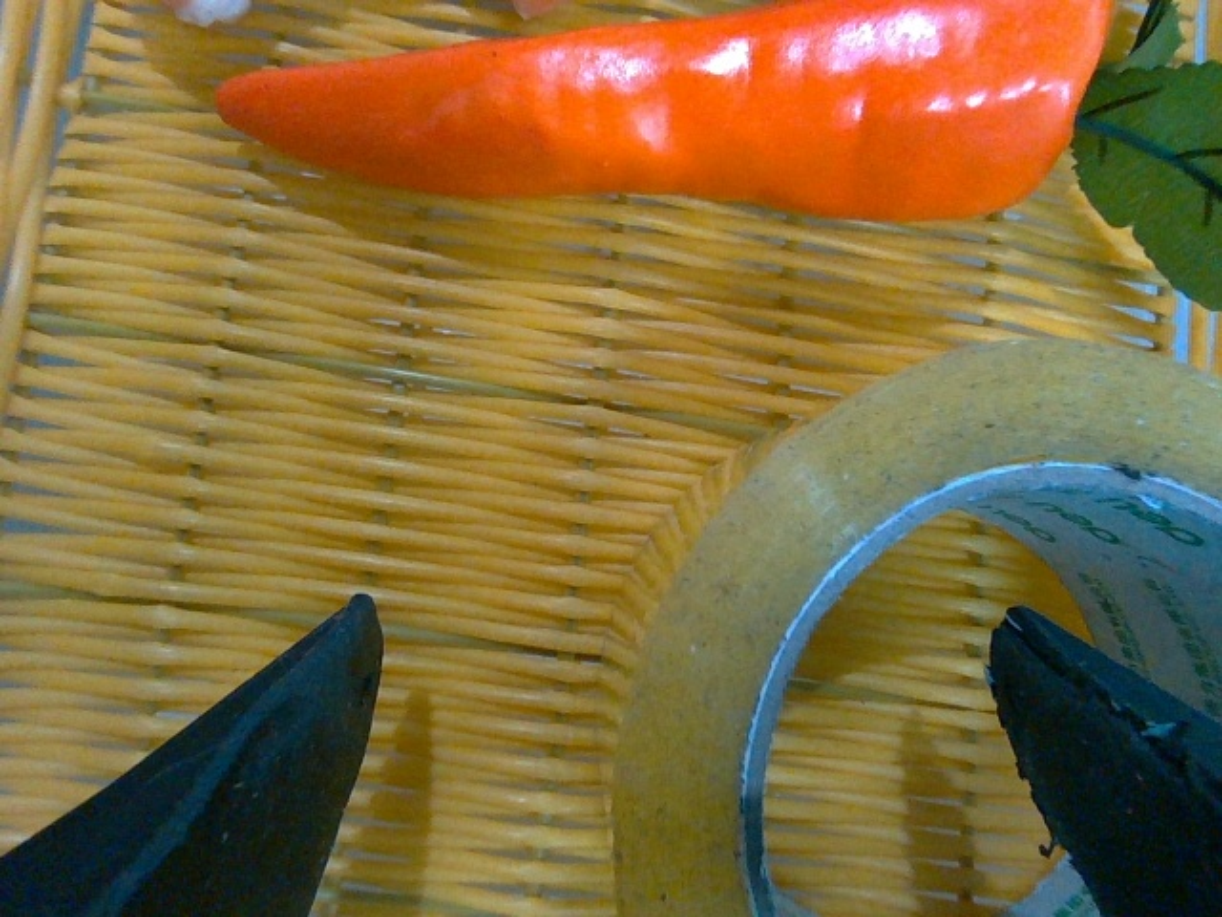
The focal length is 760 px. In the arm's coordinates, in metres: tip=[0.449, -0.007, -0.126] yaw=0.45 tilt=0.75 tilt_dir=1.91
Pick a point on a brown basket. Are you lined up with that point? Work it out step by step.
Brown basket: pixel (298, 390)
Where the gripper would land if it went straight down: (676, 629)
Offset right in the image: about -0.061 m
Offset up in the image: about 0.039 m
Image right, in the arm's axes = (cos(yaw), sin(yaw)) = (cos(0.45), sin(0.45)) = (0.900, 0.435)
Image up, in the arm's axes = (-sin(yaw), cos(yaw)) = (-0.435, 0.900)
Move = offset right * image right + offset up * image up = -0.061 * (0.900, 0.435) + 0.039 * (-0.435, 0.900) = (-0.072, 0.009) m
Goal = tip + move = (0.449, -0.007) + (-0.072, 0.009) = (0.377, 0.002) m
Distance to move = sqrt((-0.072)^2 + 0.009^2) = 0.073 m
Lined up (within 0.02 m)? 0.073 >= 0.02, so no
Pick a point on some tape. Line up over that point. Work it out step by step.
Tape: pixel (1083, 447)
Where the gripper would land if it went straight down: (676, 629)
Offset right in the image: about 0.044 m
Offset up in the image: about 0.021 m
Image right, in the arm's axes = (cos(yaw), sin(yaw)) = (cos(0.45), sin(0.45)) = (0.900, 0.435)
Image up, in the arm's axes = (-sin(yaw), cos(yaw)) = (-0.435, 0.900)
Move = offset right * image right + offset up * image up = 0.044 * (0.900, 0.435) + 0.021 * (-0.435, 0.900) = (0.030, 0.038) m
Goal = tip + move = (0.449, -0.007) + (0.030, 0.038) = (0.479, 0.031) m
Distance to move = sqrt(0.030^2 + 0.038^2) = 0.048 m
Lined up before moving (within 0.02 m)? 0.048 >= 0.02, so no
